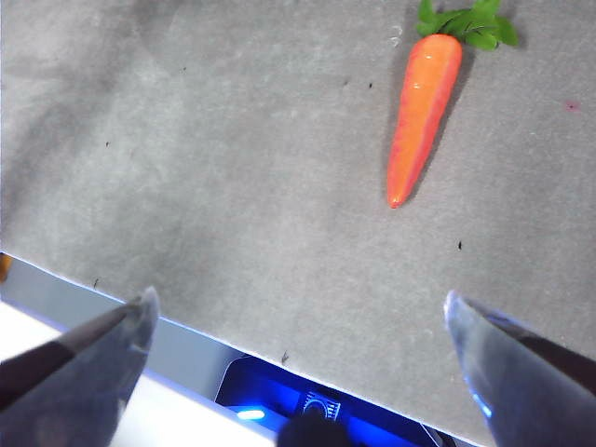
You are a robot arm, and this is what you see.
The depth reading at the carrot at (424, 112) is 32.3 centimeters.
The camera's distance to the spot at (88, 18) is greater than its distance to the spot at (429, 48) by 22.7 centimeters.
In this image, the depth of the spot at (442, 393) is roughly 29.2 centimeters.
